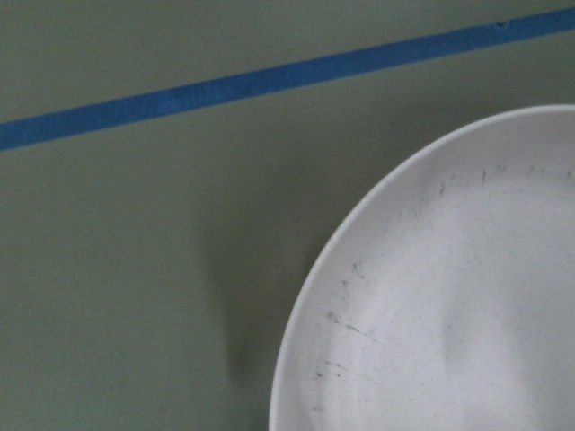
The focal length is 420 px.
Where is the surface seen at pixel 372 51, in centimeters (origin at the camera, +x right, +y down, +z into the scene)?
(3.5, -6.9, 17.2)

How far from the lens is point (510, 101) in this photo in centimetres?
18.2

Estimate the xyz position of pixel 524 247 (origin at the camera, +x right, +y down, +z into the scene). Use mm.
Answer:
(100, 13, 177)

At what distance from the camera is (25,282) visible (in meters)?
0.157

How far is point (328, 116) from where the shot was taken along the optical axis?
171 mm

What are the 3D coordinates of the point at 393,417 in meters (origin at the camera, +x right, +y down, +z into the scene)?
(0.042, 0.080, 0.166)

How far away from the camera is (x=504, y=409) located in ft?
0.573

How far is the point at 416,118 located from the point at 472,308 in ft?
0.270

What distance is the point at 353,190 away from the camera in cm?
17.3

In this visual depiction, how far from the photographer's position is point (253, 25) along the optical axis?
16.5cm

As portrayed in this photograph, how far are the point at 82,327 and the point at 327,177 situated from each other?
0.112 metres

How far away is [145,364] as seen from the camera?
0.537ft

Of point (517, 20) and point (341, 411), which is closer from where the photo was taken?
point (341, 411)

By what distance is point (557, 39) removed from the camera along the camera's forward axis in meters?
0.184

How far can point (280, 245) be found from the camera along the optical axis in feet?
0.557

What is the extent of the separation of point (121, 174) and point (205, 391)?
0.300 ft

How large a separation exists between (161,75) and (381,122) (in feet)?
0.295

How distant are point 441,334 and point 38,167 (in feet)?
0.559

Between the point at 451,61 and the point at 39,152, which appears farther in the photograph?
the point at 451,61

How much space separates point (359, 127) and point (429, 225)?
0.049m
